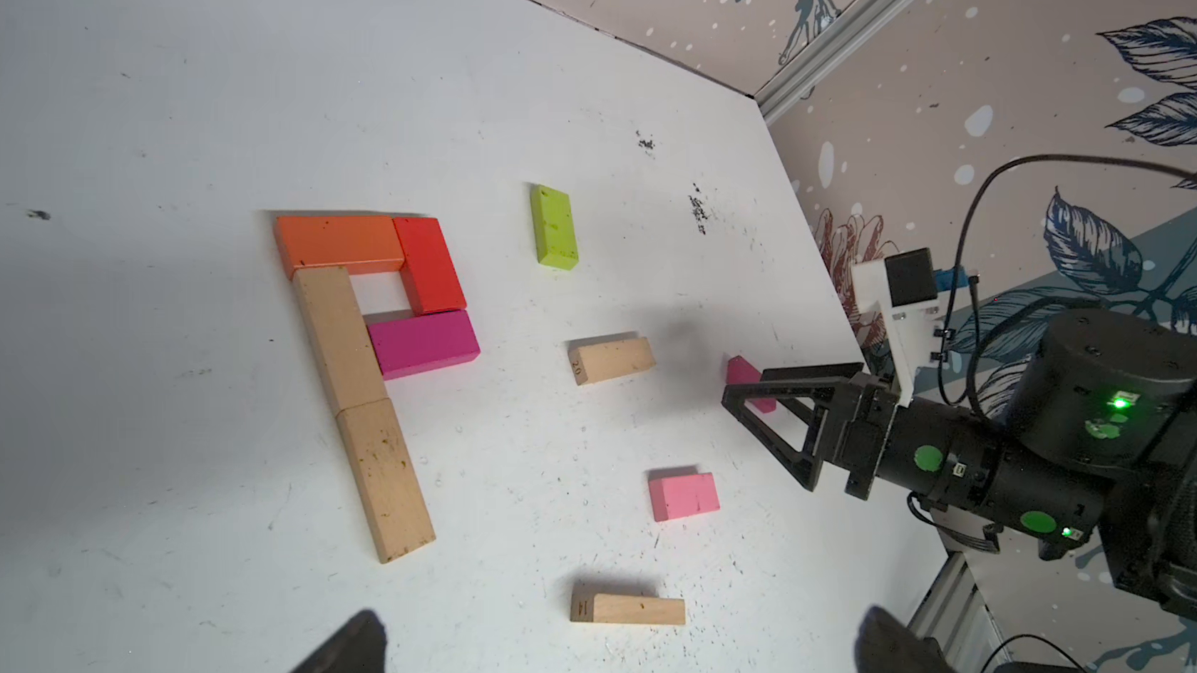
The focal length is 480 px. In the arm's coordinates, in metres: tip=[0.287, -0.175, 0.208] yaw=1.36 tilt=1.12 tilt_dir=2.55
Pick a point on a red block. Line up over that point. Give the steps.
Red block: pixel (428, 269)
Spot straight below the gripper: (365, 640)
Offset right in the image ≈ -0.014 m (as if seen from straight overhead; perspective puts the point's pixel right of the landing spot)
Offset up in the image ≈ 0.189 m
Image right, in the arm's axes = (cos(yaw), sin(yaw)) = (cos(1.36), sin(1.36)) = (0.209, 0.978)
Image up, in the arm's axes = (-sin(yaw), cos(yaw)) = (-0.978, 0.209)
Move = offset right × image right + offset up × image up = -0.014 × (0.209, 0.978) + 0.189 × (-0.978, 0.209) = (-0.188, 0.026) m
Goal = tip + move = (0.287, -0.175) + (-0.188, 0.026) = (0.099, -0.149) m
Distance to move = √((-0.188)² + 0.026²) = 0.190 m
Lined up already (within 0.02 m)? 0.190 ≥ 0.02, so no
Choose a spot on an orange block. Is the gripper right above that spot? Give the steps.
Orange block: pixel (357, 243)
Spot straight below the gripper: (365, 640)
Offset right in the image ≈ -0.055 m
Offset up in the image ≈ 0.187 m
Image right, in the arm's axes = (cos(yaw), sin(yaw)) = (cos(1.36), sin(1.36)) = (0.209, 0.978)
Image up, in the arm's axes = (-sin(yaw), cos(yaw)) = (-0.978, 0.209)
Move = offset right × image right + offset up × image up = -0.055 × (0.209, 0.978) + 0.187 × (-0.978, 0.209) = (-0.194, -0.015) m
Goal = tip + move = (0.287, -0.175) + (-0.194, -0.015) = (0.093, -0.190) m
Distance to move = √((-0.194)² + (-0.015)²) = 0.195 m
Lined up (within 0.02 m)? 0.195 ≥ 0.02, so no
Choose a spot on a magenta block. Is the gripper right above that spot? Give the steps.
Magenta block: pixel (433, 341)
Spot straight below the gripper: (365, 640)
Offset right in the image ≈ -0.003 m
Offset up in the image ≈ 0.146 m
Image right, in the arm's axes = (cos(yaw), sin(yaw)) = (cos(1.36), sin(1.36)) = (0.209, 0.978)
Image up, in the arm's axes = (-sin(yaw), cos(yaw)) = (-0.978, 0.209)
Move = offset right × image right + offset up × image up = -0.003 × (0.209, 0.978) + 0.146 × (-0.978, 0.209) = (-0.143, 0.028) m
Goal = tip + move = (0.287, -0.175) + (-0.143, 0.028) = (0.144, -0.147) m
Distance to move = √((-0.143)² + 0.028²) = 0.146 m
Lined up (within 0.02 m)? 0.146 ≥ 0.02, so no
